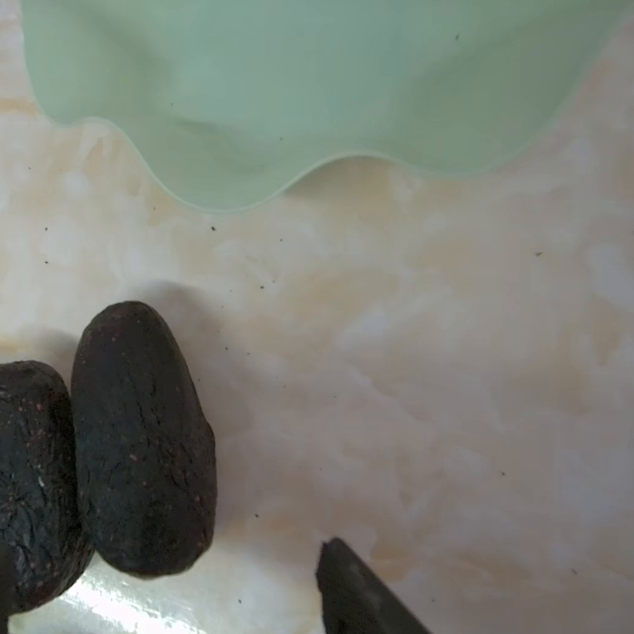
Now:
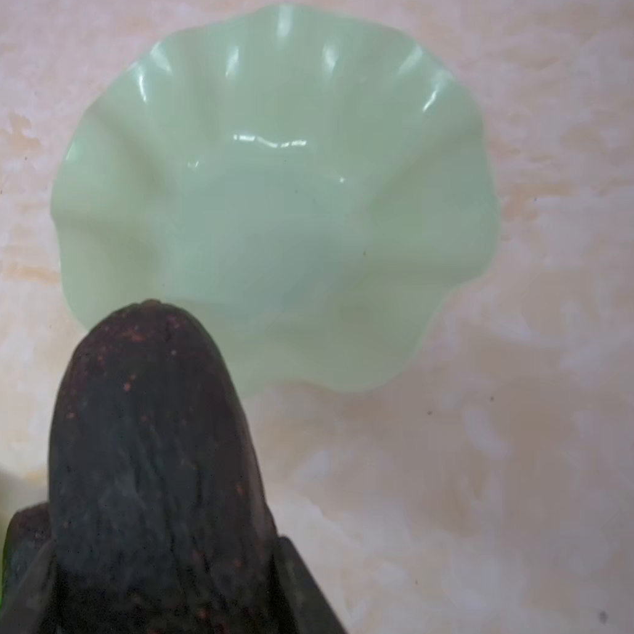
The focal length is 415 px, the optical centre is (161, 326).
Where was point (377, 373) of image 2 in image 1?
[490, 150]
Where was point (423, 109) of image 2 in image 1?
out of view
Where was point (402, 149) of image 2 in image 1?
out of view
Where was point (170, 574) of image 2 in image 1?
moved
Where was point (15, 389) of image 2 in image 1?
out of view
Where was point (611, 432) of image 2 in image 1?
out of view
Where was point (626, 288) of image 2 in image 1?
out of view
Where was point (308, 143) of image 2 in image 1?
out of view
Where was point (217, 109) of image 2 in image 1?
out of view
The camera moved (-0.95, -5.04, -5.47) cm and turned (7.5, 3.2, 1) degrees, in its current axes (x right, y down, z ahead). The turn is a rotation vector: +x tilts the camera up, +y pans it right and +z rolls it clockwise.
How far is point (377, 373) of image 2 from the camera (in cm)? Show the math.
Same point in image 1: (490, 150)
Lens distortion: small, but non-square pixels can throw off triangulation
Depth ≈ 17.9 cm
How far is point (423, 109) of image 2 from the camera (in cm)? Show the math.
Same point in image 1: out of view, so can't triangulate
Depth ≈ 21.9 cm
